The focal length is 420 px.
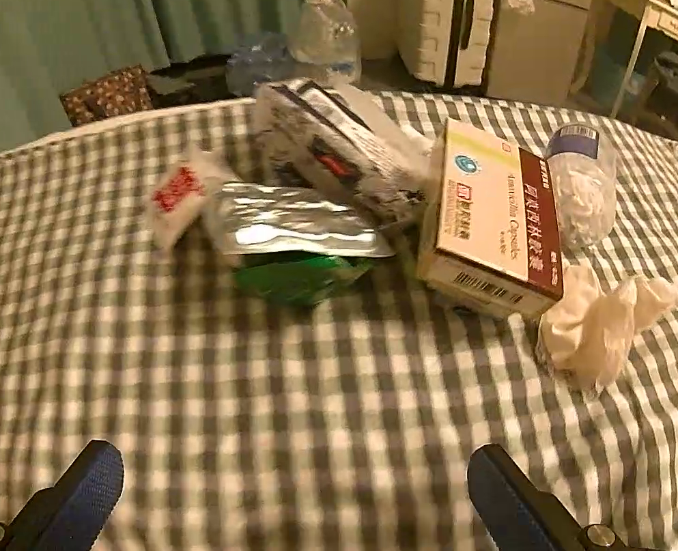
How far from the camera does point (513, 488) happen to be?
81mm

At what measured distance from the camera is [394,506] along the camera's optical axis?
0.522 feet

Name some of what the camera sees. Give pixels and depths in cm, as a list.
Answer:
- small fridge (543, 6): 109.8 cm
- plastic bottle (581, 180): 23.2 cm
- white suitcase (448, 13): 116.1 cm
- crumpled white tissue (598, 323): 19.4 cm
- checked cloth (284, 405): 18.5 cm
- printed plastic bag (335, 149): 22.7 cm

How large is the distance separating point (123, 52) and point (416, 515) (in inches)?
69.44

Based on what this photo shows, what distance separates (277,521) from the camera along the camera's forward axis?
153 millimetres

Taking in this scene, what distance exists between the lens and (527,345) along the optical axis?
0.669 feet

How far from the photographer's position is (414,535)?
0.496 feet

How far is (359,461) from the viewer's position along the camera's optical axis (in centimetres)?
17.0

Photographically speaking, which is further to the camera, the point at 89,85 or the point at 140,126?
the point at 89,85

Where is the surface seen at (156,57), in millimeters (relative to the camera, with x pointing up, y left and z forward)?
(968, 746, 1511)

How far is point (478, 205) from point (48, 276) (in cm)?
25.9

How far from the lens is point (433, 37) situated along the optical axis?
123.7 centimetres

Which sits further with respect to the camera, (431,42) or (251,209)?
(431,42)

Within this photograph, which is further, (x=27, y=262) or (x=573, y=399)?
(x=27, y=262)

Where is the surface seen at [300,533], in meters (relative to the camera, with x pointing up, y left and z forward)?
(-0.106, 0.014, 0.150)

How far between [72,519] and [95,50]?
1.58 m

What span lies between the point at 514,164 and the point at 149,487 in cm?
25.2

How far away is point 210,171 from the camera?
24.2 centimetres
